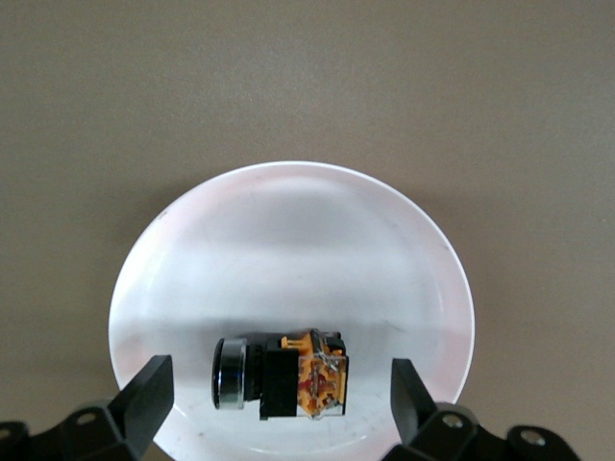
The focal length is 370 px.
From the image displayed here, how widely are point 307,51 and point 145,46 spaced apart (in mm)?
77

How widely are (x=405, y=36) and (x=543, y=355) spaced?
0.640 feet

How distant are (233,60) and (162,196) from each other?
76 millimetres

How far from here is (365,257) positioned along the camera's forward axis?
0.20 m

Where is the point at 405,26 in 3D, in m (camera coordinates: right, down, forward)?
(0.046, -0.099, 0.178)

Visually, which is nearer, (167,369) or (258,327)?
(167,369)

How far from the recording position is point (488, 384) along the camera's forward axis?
22.0 cm

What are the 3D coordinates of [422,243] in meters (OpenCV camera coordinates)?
(0.057, 0.006, 0.190)

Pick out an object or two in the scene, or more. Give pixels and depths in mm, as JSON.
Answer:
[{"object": "pink plate", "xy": [288, 245], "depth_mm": 197}, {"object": "orange switch", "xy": [284, 374], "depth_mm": 183}]

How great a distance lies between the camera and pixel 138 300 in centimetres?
19.0

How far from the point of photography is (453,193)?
0.20 m

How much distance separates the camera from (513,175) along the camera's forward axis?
0.641ft

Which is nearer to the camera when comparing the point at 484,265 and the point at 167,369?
the point at 167,369

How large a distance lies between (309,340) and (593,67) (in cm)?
20.2

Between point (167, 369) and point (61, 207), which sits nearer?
point (167, 369)

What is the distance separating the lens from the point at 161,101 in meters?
0.18

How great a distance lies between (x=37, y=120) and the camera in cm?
17.9

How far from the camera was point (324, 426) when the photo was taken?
8.69 inches
